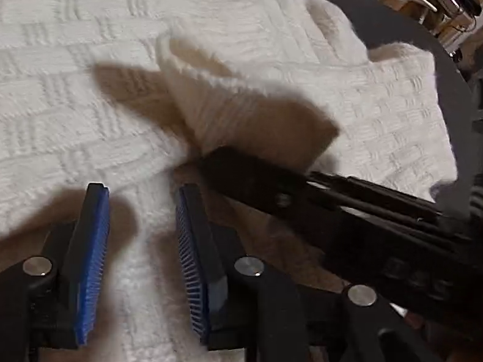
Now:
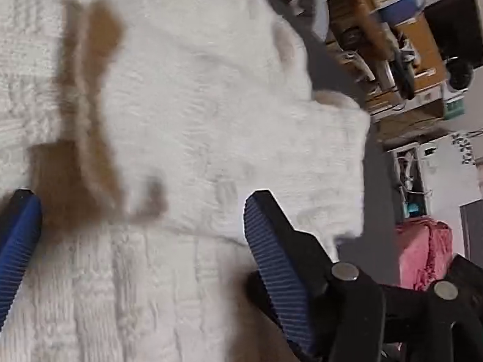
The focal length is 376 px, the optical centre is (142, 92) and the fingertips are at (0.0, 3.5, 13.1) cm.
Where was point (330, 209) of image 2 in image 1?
[414, 165]
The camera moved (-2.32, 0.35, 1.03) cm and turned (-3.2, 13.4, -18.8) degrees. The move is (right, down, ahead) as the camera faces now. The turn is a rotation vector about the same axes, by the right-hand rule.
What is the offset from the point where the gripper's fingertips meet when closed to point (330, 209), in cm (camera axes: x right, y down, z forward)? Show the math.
Same point in image 1: (414, 165)
Lens distortion: too large to triangulate
Estimated depth ≈ 25.0 cm
Right of the camera ≈ 14.3 cm
Down from the camera ≈ 8.9 cm
Offset = (right, down, depth) - fingertips = (14.3, 8.9, 25.0) - (0.0, 3.5, 13.1) = (14.3, 5.4, 11.9) cm
If I closed now, would that point be between the fingertips? no
